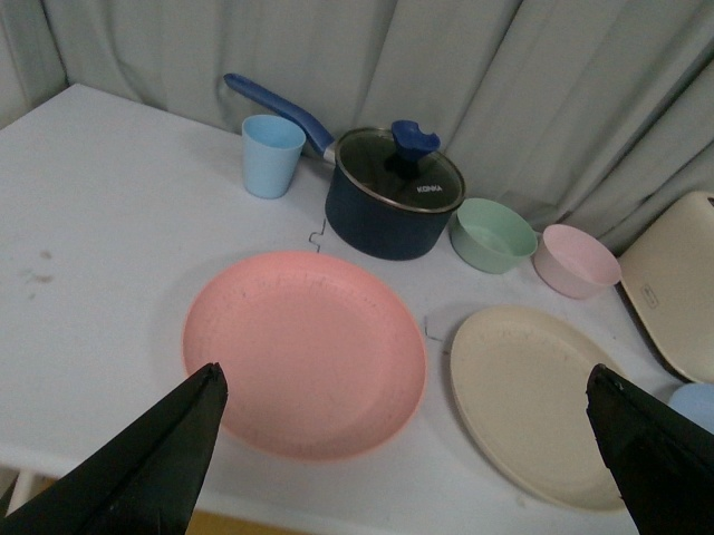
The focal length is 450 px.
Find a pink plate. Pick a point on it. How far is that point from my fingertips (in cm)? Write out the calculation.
Where the fingertips would meet: pixel (395, 367), depth ≈ 10.2 cm
Pink plate: pixel (318, 348), depth ≈ 43.3 cm
Ahead = object depth − fingertip depth = 43.3 − 10.2 = 33.1 cm
Right of the fingertips ≈ -4.6 cm
Down from the fingertips ≈ 5.1 cm
Total distance = √(ahead² + right² + down²) = √(33.1² + (-4.6)² + 5.1²) = 33.8 cm
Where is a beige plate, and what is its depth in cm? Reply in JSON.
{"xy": [521, 365], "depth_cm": 49.4}
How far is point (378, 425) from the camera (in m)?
0.385
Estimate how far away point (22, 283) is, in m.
0.397
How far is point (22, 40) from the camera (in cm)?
52.0
